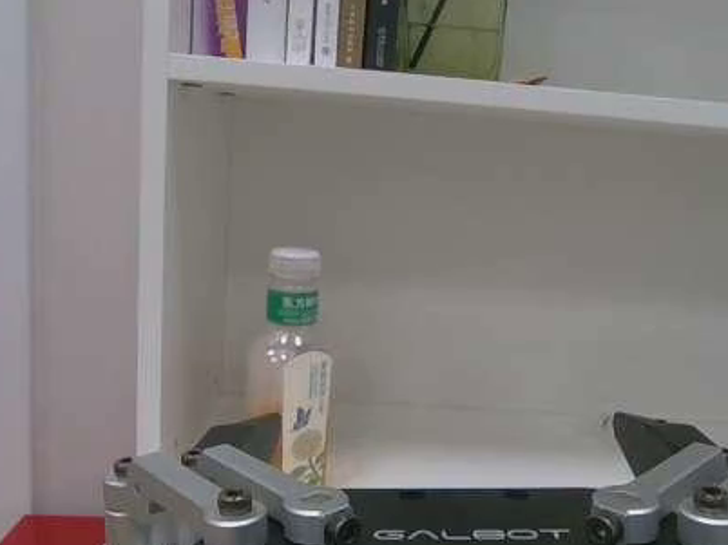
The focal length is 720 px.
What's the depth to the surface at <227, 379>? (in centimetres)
80.8
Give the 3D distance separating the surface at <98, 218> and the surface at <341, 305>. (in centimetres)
27.7
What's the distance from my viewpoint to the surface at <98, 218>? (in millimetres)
787
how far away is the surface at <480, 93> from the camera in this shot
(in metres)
0.518
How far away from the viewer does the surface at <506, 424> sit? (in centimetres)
77.9
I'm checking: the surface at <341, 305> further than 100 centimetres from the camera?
nope
